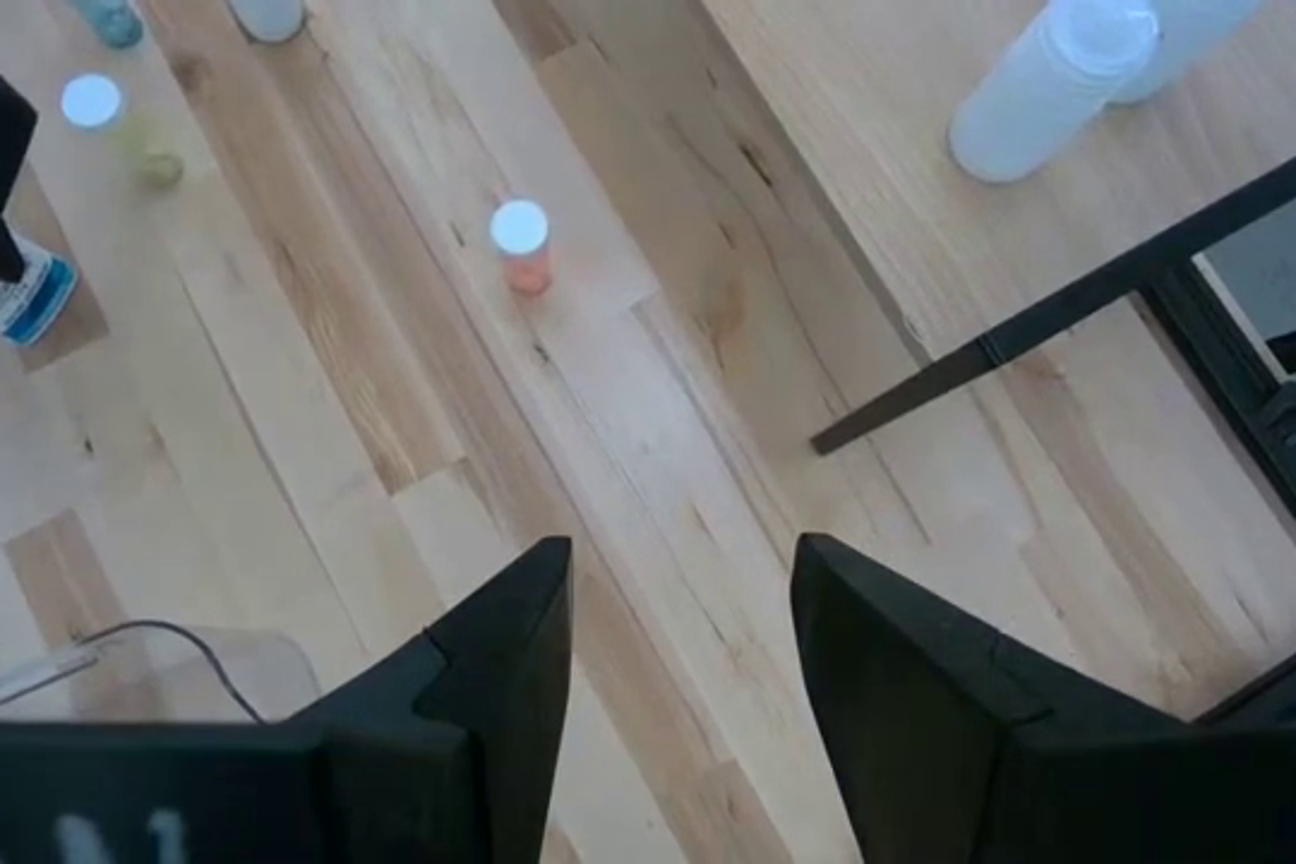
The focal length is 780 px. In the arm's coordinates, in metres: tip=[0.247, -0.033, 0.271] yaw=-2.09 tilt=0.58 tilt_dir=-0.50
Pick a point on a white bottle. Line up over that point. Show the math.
White bottle: pixel (1078, 51)
Where the gripper would land: (637, 601)
Offset right in the image ≈ 0.118 m
Offset up in the image ≈ 0.146 m
Image right, in the arm's axes = (cos(yaw), sin(yaw)) = (cos(-2.09), sin(-2.09)) = (-0.496, -0.868)
Image up, in the arm's axes = (-sin(yaw), cos(yaw)) = (0.868, -0.496)
Move = offset right × image right + offset up × image up = 0.118 × (-0.496, -0.868) + 0.146 × (0.868, -0.496) = (0.068, -0.175) m
New position = tip + move = (0.247, -0.033) + (0.068, -0.175) = (0.315, -0.208) m
Distance to move = √(0.068² + (-0.175)²) = 0.188 m
Lined up before moving (within 0.02 m)? 0.188 ≥ 0.02, so no
